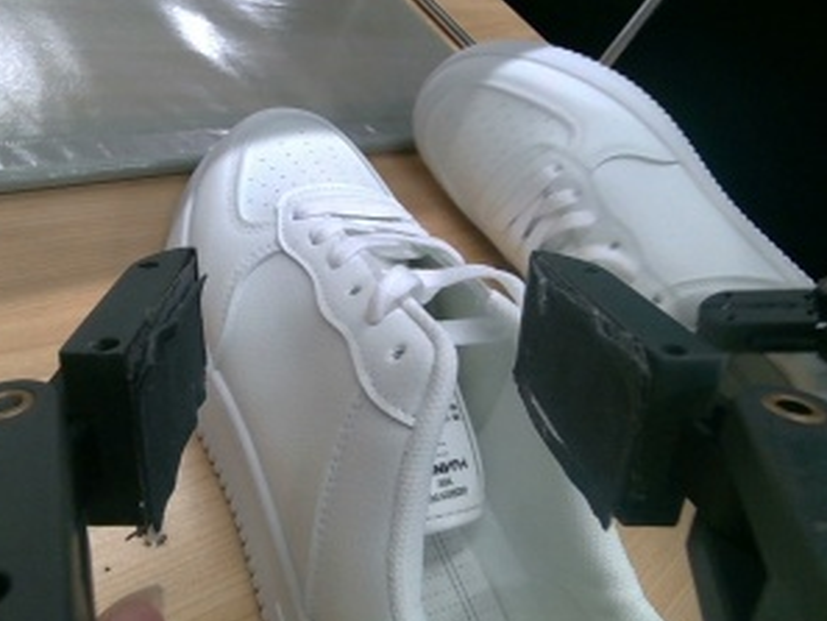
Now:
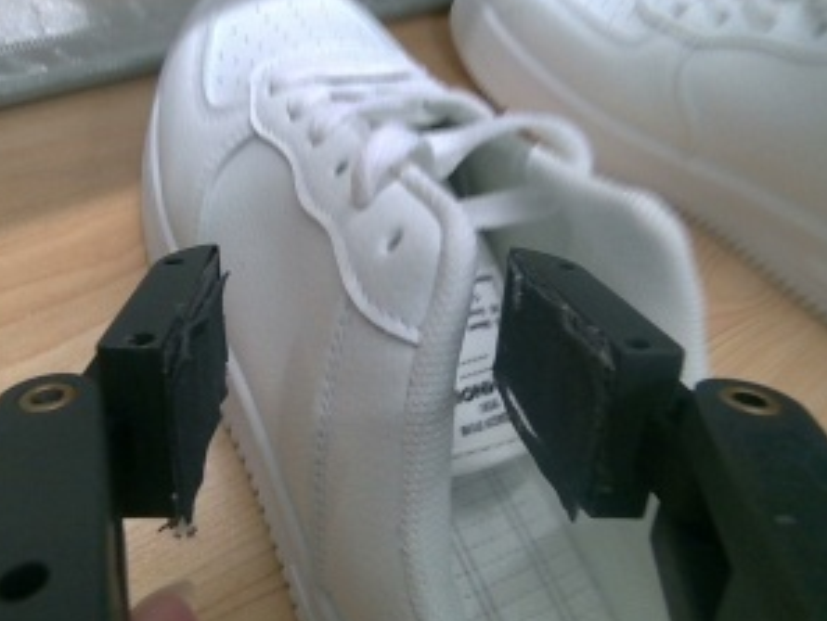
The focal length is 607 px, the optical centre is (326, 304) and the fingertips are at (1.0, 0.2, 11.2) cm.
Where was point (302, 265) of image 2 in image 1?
[319, 358]
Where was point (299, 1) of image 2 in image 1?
[313, 144]
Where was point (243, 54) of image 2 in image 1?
[271, 182]
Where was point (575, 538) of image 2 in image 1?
[500, 598]
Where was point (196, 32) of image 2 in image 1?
[230, 157]
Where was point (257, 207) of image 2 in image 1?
[280, 307]
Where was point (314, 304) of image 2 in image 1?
[331, 390]
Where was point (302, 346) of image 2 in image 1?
[317, 422]
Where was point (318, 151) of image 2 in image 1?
[336, 274]
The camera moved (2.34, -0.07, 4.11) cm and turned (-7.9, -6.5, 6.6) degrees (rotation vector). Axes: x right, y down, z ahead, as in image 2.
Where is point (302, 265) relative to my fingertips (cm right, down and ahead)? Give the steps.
Same point in image 1: (319, 358)
Lens distortion: small
Corrected for the turn = (319, 358) rotated by (7.9, 6.5, -6.6) degrees = (389, 271)
Parallax in x = 389 - 302 = 87 px
Pixels from centre = 389 - 326 = 63 px
Depth = (focal length * move right - pixels from centre * move ahead) / parallax = (607 * 2.34 - 63 * 4.11) / 87 = (1420.38 - 258.93) / 87 = 1161.45 / 87 = 13.3 cm
Right of the camera = (x - centre x) * depth / focal length = (302 - 326) * 13.3 / 607 = -0.5 cm
Down from the camera = (y - centre y) * depth / focal length = (265 - 304) * 13.3 / 607 = -0.9 cm
Offset = (right, down, depth) - fingertips = (-0.5, -0.9, 13.3) - (1.0, 0.2, 11.2) = (-1.5, -1.1, 2.1) cm
Would closing now pinch that exact spot? no
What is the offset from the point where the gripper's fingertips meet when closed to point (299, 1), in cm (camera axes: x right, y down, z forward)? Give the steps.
Same point in image 1: (313, 144)
Lens distortion: small
Corrected for the turn = (313, 144) rotated by (7.9, 6.5, -6.6) degrees = (359, 49)
Parallax in x = 359 - 299 = 60 px
Pixels from centre = 359 - 326 = 33 px
Depth = (focal length * move right - pixels from centre * move ahead) / parallax = (607 * 2.34 - 33 * 4.11) / 60 = (1420.38 - 135.63) / 60 = 1284.75 / 60 = 21.4 cm
Right of the camera = (x - centre x) * depth / focal length = (299 - 326) * 21.4 / 607 = -1.0 cm
Down from the camera = (y - centre y) * depth / focal length = (1 - 304) * 21.4 / 607 = -10.7 cm
Offset = (right, down, depth) - fingertips = (-1.0, -10.7, 21.4) - (1.0, 0.2, 11.2) = (-2.0, -10.9, 10.2) cm
Would closing now pinch that exact spot? no
